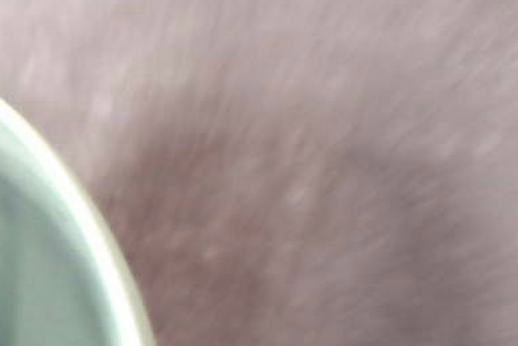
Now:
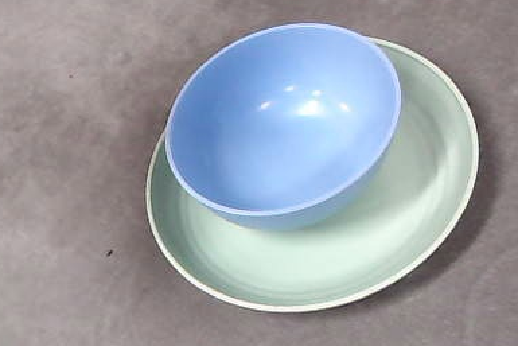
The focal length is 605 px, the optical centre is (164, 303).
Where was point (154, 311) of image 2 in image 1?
out of view
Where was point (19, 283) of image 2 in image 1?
out of view
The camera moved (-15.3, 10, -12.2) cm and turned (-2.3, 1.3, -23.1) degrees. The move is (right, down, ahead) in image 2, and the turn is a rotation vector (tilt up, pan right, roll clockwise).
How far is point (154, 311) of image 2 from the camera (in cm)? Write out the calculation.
Match in image 1: out of view, so can't triangulate
Depth ≈ 39.8 cm
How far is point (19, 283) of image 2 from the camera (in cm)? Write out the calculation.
Match in image 1: out of view, so can't triangulate
Depth ≈ 44.4 cm
